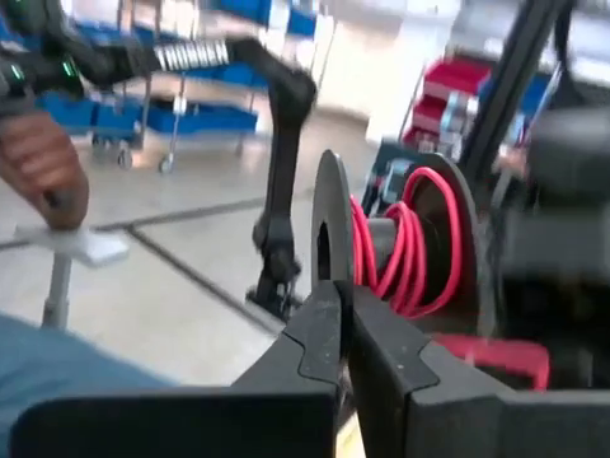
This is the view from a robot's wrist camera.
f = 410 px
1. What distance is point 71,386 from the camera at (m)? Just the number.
0.634
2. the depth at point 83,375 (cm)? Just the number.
64.9
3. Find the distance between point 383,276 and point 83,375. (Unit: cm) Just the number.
68.0
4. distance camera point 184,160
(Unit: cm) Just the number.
398.4
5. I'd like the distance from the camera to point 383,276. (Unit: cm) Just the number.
12.8
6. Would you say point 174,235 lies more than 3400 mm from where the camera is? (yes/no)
no
